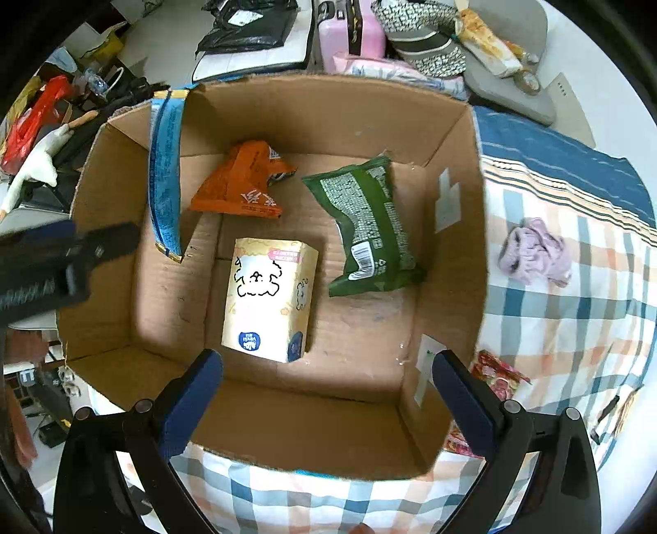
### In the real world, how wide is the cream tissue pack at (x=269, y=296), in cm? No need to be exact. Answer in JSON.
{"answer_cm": 7}

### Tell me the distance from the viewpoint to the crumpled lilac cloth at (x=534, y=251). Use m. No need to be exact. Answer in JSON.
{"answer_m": 0.18}

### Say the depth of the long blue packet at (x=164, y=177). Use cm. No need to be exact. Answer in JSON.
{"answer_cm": 17}

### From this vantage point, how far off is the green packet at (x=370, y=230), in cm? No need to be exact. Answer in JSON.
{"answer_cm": 17}

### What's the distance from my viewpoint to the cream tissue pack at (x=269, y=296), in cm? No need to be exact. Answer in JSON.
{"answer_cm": 18}

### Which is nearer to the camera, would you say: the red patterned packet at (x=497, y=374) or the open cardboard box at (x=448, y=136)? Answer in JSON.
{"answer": "open cardboard box"}

